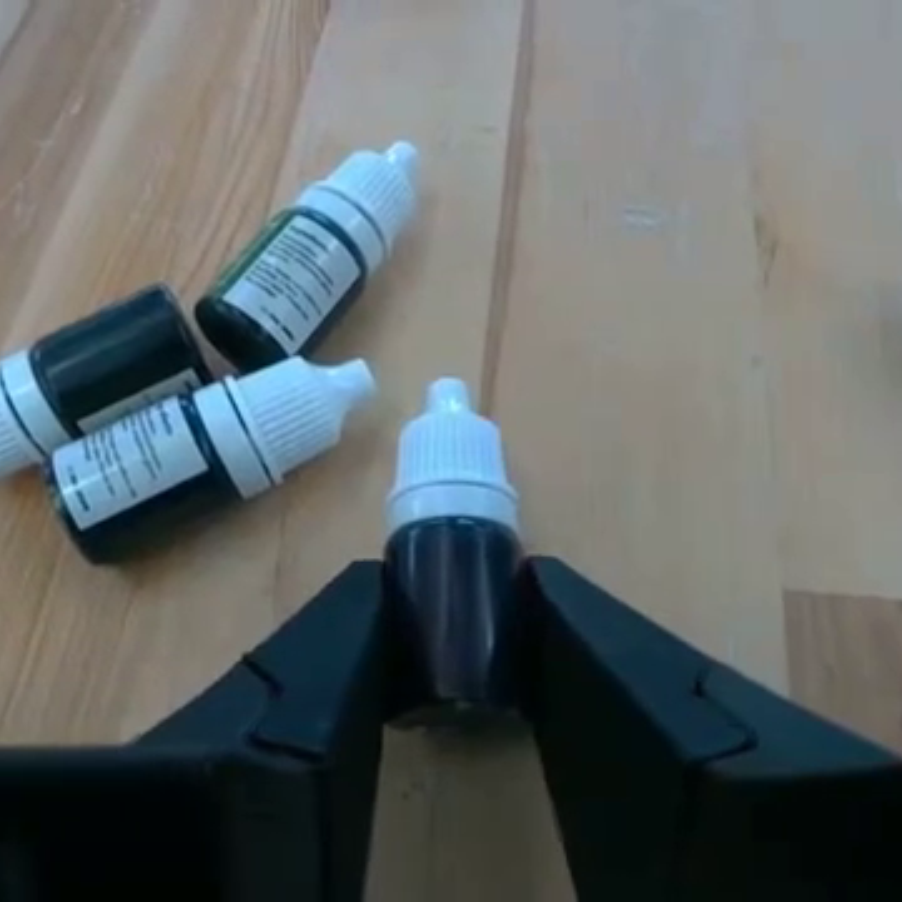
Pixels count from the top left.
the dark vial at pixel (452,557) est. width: 0.6 inches
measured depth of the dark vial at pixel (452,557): 3.8 inches
